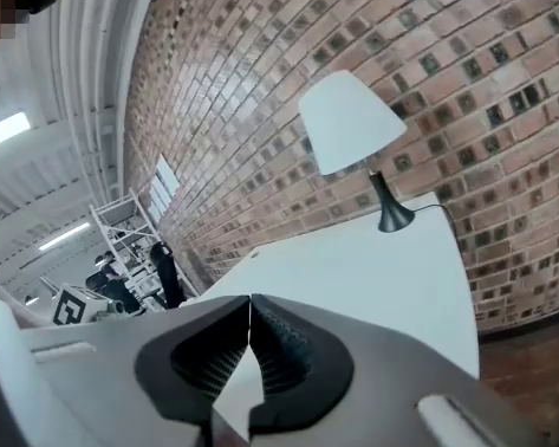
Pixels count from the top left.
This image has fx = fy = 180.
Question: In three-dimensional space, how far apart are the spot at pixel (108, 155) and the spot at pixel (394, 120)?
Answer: ~3.605 metres

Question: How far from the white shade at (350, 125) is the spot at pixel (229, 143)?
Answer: ~0.571 metres

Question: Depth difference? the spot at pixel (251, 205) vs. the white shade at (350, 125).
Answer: ~0.540 metres

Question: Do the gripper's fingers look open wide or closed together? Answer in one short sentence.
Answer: The gripper's fingers look closed together.

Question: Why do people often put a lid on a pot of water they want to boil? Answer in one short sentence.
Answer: A lid keeps heat in, so the water boils faster.

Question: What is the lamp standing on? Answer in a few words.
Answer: a white table

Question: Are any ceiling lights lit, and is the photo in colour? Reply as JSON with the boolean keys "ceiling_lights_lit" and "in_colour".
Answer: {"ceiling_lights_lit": true, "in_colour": true}

